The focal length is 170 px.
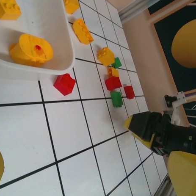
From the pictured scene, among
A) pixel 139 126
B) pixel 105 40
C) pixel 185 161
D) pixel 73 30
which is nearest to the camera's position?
pixel 185 161

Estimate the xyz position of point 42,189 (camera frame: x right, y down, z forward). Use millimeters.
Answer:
(-79, 130, 230)

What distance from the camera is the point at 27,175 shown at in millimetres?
218

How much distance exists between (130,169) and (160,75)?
418mm

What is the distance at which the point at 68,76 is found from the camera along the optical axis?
12.41 inches

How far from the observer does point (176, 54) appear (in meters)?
0.674

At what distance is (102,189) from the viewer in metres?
0.331

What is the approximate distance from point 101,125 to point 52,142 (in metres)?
0.149

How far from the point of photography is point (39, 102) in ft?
0.881

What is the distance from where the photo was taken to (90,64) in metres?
0.431

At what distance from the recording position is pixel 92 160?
0.330 m

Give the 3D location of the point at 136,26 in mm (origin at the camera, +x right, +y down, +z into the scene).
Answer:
(169, -317, 757)

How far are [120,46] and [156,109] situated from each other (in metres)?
0.299

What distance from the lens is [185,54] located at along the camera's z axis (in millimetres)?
658

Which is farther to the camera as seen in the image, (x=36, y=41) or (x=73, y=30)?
(x=73, y=30)

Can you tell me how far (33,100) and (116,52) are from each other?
40.3cm

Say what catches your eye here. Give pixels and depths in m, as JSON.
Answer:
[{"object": "lone red brick", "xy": [65, 84], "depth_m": 0.305}, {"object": "white container", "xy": [12, 63], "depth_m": 0.176}]

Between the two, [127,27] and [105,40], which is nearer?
[105,40]
